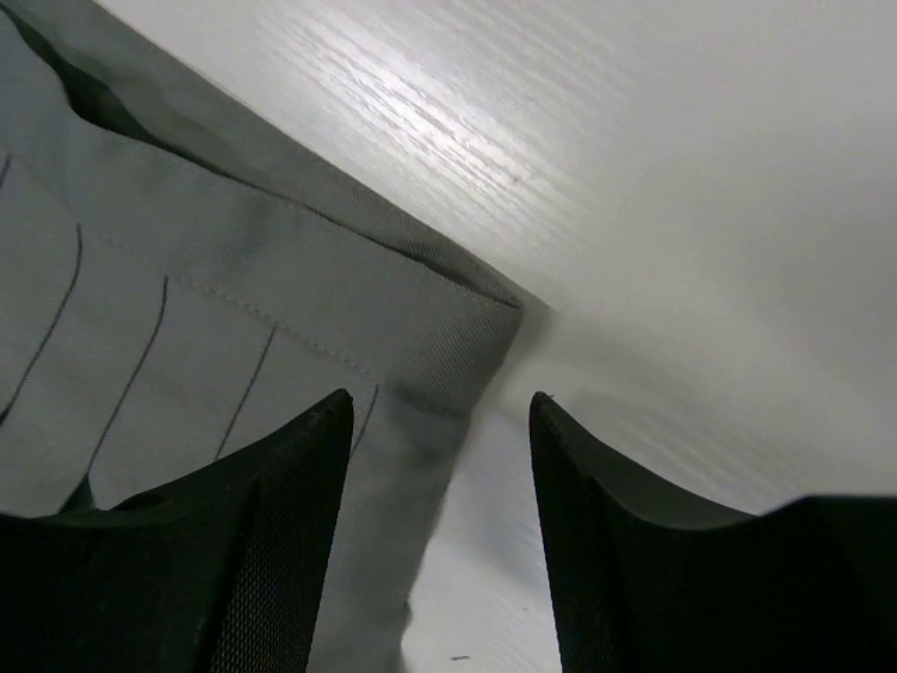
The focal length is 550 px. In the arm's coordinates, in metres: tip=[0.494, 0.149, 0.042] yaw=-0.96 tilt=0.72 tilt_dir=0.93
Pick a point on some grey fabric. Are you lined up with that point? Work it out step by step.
Grey fabric: pixel (201, 279)
Spot straight below the gripper: (464, 377)
Error right in the image: about -0.092 m
Error up in the image: about 0.029 m
Image right, in the arm's axes = (cos(yaw), sin(yaw)) = (cos(-0.96), sin(-0.96)) = (0.574, -0.819)
Image up, in the arm's axes = (-sin(yaw), cos(yaw)) = (0.819, 0.574)
Move = error right * image right + error up * image up = -0.092 * (0.574, -0.819) + 0.029 * (0.819, 0.574) = (-0.029, 0.092) m
Target = tip + move = (0.494, 0.149) + (-0.029, 0.092) = (0.465, 0.241) m
Distance to move = sqrt((-0.029)^2 + 0.092^2) = 0.096 m
Lined up (within 0.02 m)? 0.096 >= 0.02, so no
